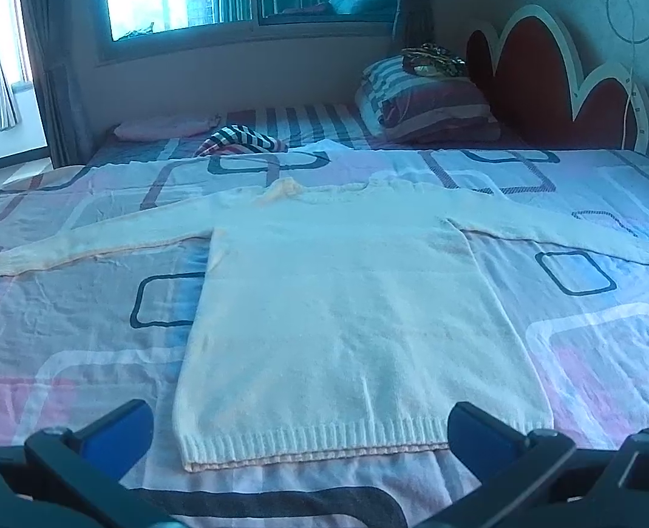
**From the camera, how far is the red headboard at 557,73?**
The red headboard at 557,73 sits about 150 cm away.

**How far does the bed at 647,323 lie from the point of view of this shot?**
It's about 50 cm away.

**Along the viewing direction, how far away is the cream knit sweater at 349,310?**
The depth is 53 cm.

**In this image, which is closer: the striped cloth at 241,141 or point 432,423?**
It's point 432,423.

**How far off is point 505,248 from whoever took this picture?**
Approximately 66 cm.

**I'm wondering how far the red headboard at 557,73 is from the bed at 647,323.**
roughly 138 cm

